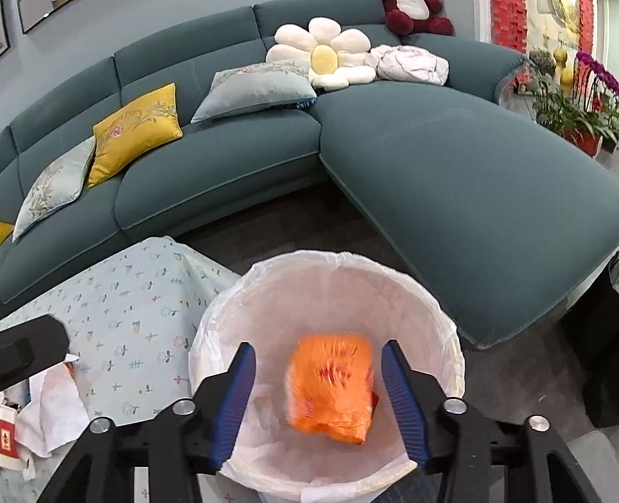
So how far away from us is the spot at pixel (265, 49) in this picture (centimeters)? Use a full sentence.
The depth of the spot at pixel (265, 49) is 117.2 centimeters.

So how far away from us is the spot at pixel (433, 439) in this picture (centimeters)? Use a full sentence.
The depth of the spot at pixel (433, 439) is 6.2 centimeters.

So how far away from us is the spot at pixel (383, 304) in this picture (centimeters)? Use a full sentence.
The depth of the spot at pixel (383, 304) is 33.5 centimeters.

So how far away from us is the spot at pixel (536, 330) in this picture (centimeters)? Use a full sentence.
The depth of the spot at pixel (536, 330) is 65.8 centimeters.

